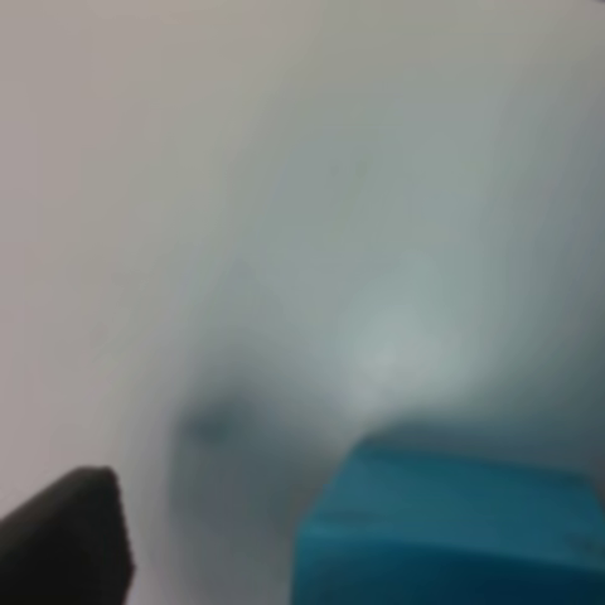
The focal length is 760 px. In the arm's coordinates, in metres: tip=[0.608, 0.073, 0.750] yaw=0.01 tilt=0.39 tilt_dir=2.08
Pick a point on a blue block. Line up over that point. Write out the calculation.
Blue block: pixel (461, 530)
Spot straight below the gripper: (430, 502)
Offset right in the picture ≈ 0.006 m
Offset up in the picture ≈ -0.001 m
Picture right, in the arm's axes = (cos(yaw), sin(yaw)) = (cos(0.01), sin(0.01)) = (1.000, 0.010)
Picture up, in the arm's axes = (-sin(yaw), cos(yaw)) = (-0.010, 1.000)
Move = offset right × picture right + offset up × picture up = 0.006 × (1.000, 0.010) + (-0.001) × (-0.010, 1.000) = (0.006, -0.001) m
Target = tip + move = (0.608, 0.073) + (0.006, -0.001) = (0.614, 0.072) m
Distance to move = √(0.006² + (-0.001)²) = 0.006 m
Already lined up (within 0.02 m)? 0.006 < 0.02, so yes
